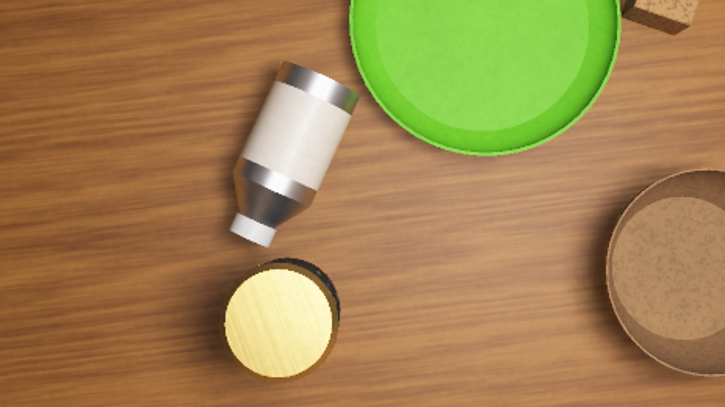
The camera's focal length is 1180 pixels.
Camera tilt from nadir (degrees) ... 1 deg
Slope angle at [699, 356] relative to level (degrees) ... 72 deg
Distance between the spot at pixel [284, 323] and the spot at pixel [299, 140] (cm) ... 12.8 centimetres
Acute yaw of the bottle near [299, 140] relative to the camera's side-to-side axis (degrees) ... 66 deg
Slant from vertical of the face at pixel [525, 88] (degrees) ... 90 deg
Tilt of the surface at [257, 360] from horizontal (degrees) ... 1 deg
